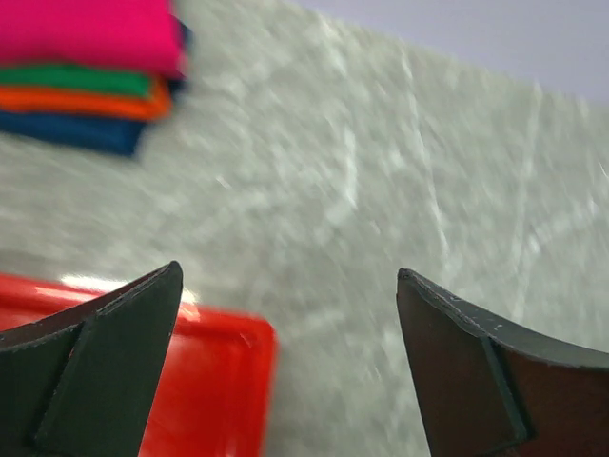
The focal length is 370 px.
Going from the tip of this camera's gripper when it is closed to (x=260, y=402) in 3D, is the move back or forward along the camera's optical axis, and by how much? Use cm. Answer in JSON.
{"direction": "forward", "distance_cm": 12.5}

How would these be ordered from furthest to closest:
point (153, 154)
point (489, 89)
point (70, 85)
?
1. point (489, 89)
2. point (153, 154)
3. point (70, 85)

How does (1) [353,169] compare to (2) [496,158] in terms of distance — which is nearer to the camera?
(1) [353,169]

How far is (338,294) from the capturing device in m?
0.395

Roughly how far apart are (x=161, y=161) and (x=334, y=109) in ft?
0.708

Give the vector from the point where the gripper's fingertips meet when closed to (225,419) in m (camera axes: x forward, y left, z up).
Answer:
(0.181, 0.064, -0.150)

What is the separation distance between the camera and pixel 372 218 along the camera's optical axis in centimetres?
43.3

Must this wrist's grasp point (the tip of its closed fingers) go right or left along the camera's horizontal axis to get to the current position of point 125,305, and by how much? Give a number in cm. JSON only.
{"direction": "left", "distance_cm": 4.3}

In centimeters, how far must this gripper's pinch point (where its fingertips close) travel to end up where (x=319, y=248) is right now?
25.6

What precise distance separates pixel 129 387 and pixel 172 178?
30.3cm

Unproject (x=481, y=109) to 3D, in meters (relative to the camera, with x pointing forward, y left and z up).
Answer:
(0.535, -0.258, 0.176)

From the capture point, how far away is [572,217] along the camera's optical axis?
1.727ft

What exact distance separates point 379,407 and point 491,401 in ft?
1.098

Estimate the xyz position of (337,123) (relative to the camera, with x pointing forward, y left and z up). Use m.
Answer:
(0.457, -0.042, 0.132)

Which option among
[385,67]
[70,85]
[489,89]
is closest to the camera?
[70,85]

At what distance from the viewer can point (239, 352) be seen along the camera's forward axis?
0.347 metres

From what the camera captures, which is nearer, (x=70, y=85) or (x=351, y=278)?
(x=70, y=85)

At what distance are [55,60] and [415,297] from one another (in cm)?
33.7

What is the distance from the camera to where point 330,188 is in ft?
1.406

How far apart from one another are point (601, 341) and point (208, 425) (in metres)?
0.496

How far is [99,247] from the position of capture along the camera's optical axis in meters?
0.343

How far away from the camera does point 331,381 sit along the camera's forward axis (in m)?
0.368

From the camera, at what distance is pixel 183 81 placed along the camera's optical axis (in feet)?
1.358

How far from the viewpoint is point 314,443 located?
348 mm

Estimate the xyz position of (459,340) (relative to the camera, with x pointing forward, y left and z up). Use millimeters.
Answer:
(90, -38, -27)

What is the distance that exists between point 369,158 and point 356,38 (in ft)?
0.594
